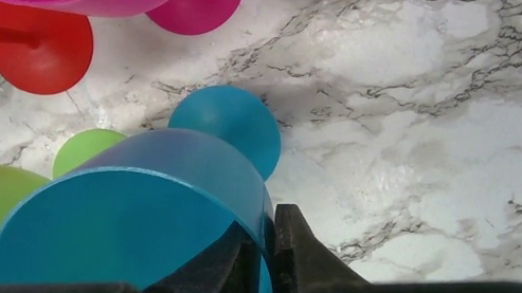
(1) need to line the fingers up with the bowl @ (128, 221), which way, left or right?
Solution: left
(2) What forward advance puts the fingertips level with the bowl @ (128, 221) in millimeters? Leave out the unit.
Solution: 8
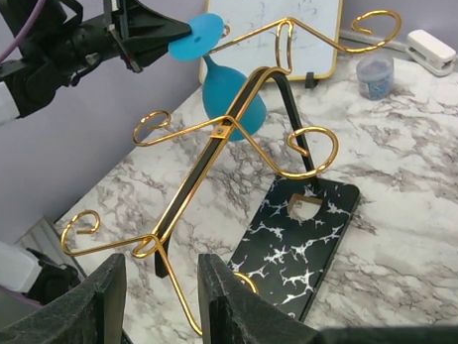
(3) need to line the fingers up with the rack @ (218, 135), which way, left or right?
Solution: right
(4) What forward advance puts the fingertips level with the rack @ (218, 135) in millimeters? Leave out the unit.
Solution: 229
